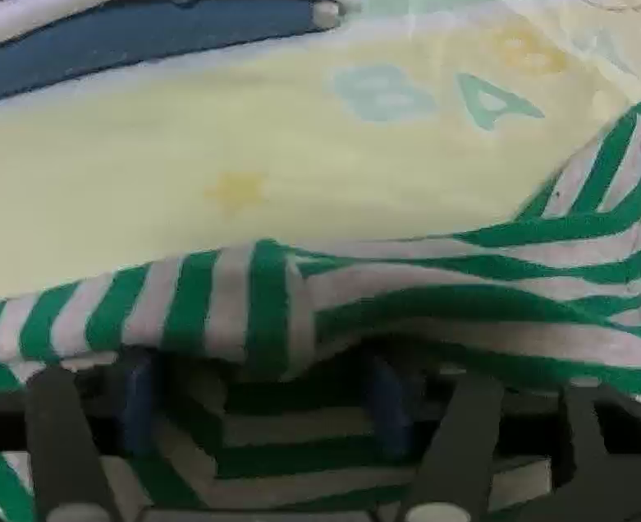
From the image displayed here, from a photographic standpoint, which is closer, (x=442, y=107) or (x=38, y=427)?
(x=38, y=427)

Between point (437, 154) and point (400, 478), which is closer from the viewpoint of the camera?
point (400, 478)

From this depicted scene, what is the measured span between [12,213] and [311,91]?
12.8cm

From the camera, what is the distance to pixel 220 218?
202 millimetres

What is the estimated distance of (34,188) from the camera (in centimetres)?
20.4

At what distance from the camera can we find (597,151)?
0.711 feet

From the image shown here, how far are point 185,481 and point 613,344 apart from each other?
0.12m

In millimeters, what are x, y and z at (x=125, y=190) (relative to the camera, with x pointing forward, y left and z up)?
(207, 69, 24)

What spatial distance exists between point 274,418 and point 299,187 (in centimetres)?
8.8

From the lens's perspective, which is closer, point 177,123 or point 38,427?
point 38,427

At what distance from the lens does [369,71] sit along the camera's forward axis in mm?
258

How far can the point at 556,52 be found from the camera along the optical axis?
0.28 metres

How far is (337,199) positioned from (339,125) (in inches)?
1.53

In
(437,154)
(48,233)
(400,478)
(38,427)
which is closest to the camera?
(38,427)

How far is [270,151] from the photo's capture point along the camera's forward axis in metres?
0.22

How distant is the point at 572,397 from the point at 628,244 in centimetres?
12.5

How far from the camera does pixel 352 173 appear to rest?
0.721ft

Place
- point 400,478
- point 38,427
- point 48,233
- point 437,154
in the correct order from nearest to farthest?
point 38,427 < point 400,478 < point 48,233 < point 437,154

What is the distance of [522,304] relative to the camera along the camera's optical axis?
156mm

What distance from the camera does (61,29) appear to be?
0.726 ft

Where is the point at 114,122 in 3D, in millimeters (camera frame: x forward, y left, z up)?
(228, 81, 54)

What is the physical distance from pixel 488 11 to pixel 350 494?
257mm

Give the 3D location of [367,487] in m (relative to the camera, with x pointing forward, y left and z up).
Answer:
(0.145, -0.012, -0.056)
